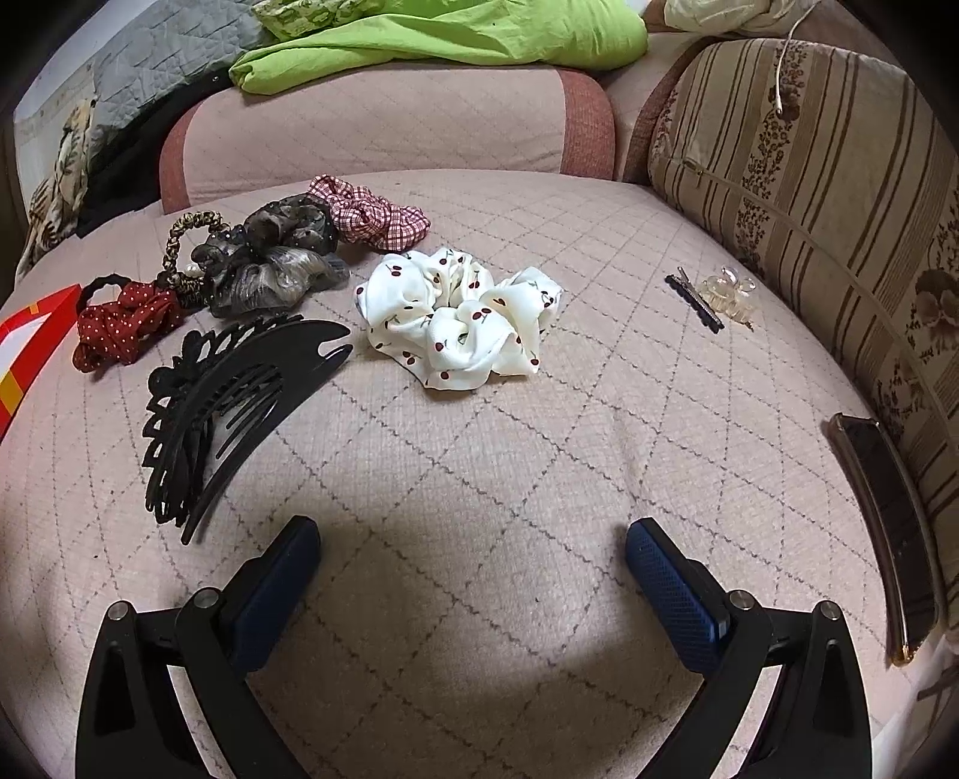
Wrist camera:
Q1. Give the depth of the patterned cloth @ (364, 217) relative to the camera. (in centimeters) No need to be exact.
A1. 19 centimeters.

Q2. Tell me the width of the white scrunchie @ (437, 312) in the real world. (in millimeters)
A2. 75 millimeters.

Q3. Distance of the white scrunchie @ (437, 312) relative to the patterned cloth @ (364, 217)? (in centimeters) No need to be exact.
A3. 11 centimeters.

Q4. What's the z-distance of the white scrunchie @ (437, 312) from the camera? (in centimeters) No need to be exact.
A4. 14 centimeters.

